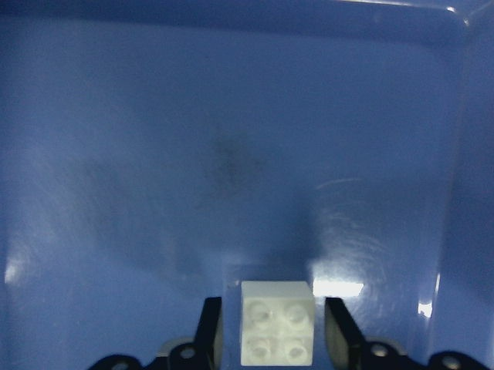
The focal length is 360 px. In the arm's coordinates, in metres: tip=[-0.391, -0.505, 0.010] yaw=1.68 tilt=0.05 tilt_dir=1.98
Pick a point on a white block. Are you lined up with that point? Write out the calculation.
White block: at (276, 329)
Where the gripper would land: (276, 314)
Offset right in the image ~ -0.001 m
Offset up in the image ~ -0.005 m
Image right, in the arm's axes = (cos(yaw), sin(yaw)) = (cos(1.68), sin(1.68)) = (-0.109, 0.994)
Image up, in the arm's axes = (-sin(yaw), cos(yaw)) = (-0.994, -0.109)
Move = offset right * image right + offset up * image up = -0.001 * (-0.109, 0.994) + (-0.005) * (-0.994, -0.109) = (0.005, 0.000) m
New position = tip + move = (-0.391, -0.505) + (0.005, 0.000) = (-0.386, -0.505) m
Distance to move = sqrt(0.005**2 + 0.000**2) = 0.005 m
Lined up (within 0.02 m)? 0.005 < 0.02, so yes
